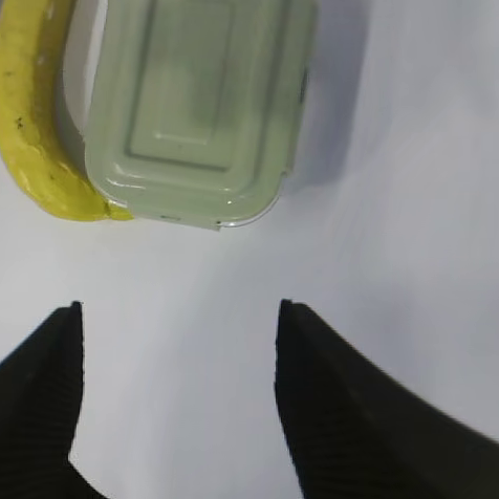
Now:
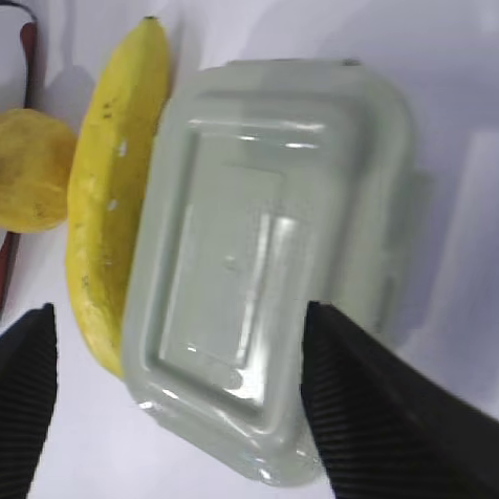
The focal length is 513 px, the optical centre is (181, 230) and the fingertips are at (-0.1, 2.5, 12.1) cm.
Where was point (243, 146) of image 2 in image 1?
out of view
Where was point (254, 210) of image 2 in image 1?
[214, 31]
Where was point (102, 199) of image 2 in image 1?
[32, 53]
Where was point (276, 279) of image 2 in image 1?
[234, 72]
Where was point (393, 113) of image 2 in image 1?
out of view
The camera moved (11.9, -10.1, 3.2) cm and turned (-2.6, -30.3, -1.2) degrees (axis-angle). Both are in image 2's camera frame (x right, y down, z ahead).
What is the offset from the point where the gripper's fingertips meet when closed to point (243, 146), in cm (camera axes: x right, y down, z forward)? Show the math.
Same point in image 1: out of view, so can't triangulate
Estimated depth: about 17.8 cm
Right of the camera = (x - centre x) * depth / focal length = (243 - 181) * 17.8 / 513 = 2.2 cm
Down from the camera = (y - centre y) * depth / focal length = (146 - 230) * 17.8 / 513 = -2.9 cm
From the fingertips = (right, down, depth) - fingertips = (2.2, -2.9, 17.8) - (-0.1, 2.5, 12.1) = (2.3, -5.4, 5.7) cm
Between the fingers? no
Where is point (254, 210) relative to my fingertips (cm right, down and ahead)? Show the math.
Same point in image 1: (214, 31)
Lens distortion: small
Corrected for the turn = (214, 31) rotated by (2.6, 30.3, 1.2) degrees = (537, -38)
Parallax in x = 537 - 254 = 283 px
Pixels from centre = 537 - 181 = 356 px
Depth = (focal length * move right - pixels from centre * move ahead) / parallax = (513 * 11.9 - 356 * 3.2) / 283 = (6104.7 - 1139.2) / 283 = 4965.5 / 283 = 17.5 cm
Right of the camera = (x - centre x) * depth / focal length = (254 - 181) * 17.5 / 513 = 2.5 cm
Down from the camera = (y - centre y) * depth / focal length = (210 - 230) * 17.5 / 513 = -0.7 cm
From the fingertips = (right, down, depth) - fingertips = (2.5, -0.7, 17.5) - (-0.1, 2.5, 12.1) = (2.6, -3.2, 5.4) cm
Between the fingers? no
